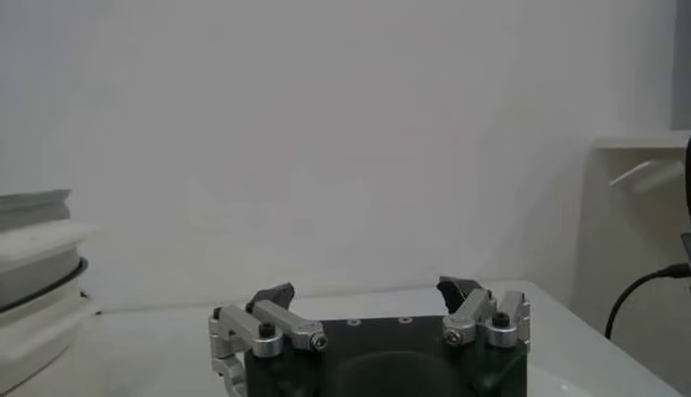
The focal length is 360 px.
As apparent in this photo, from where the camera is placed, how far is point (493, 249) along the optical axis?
2.029 feet

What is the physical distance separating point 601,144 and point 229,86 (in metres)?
0.608

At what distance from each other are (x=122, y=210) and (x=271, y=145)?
265mm

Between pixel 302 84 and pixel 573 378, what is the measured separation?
1.655 feet

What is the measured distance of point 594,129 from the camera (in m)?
0.594

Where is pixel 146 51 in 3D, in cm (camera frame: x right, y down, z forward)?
(-30.6, -22.8, 53.5)

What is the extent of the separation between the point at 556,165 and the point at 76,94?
30.53 inches

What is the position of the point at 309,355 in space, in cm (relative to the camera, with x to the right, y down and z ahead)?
(-1.6, 6.1, 14.3)

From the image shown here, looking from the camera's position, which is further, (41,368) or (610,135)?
(610,135)

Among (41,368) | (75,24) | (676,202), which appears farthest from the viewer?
(676,202)

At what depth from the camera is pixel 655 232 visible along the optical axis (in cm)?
61.6

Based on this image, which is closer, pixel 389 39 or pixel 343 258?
pixel 389 39

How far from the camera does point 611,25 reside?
1.856 feet

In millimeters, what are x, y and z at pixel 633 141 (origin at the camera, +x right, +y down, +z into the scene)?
(417, -89, 522)

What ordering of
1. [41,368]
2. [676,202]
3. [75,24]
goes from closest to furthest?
1. [41,368]
2. [75,24]
3. [676,202]

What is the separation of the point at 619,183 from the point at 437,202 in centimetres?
31.2

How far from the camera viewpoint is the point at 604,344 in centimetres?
40.4

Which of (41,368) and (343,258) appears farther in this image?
(343,258)

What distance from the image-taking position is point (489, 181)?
0.598 metres

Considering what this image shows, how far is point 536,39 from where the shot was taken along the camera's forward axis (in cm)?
56.2

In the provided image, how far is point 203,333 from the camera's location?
1.642ft

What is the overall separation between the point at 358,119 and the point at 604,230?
47.1cm

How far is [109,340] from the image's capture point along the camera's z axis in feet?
1.685
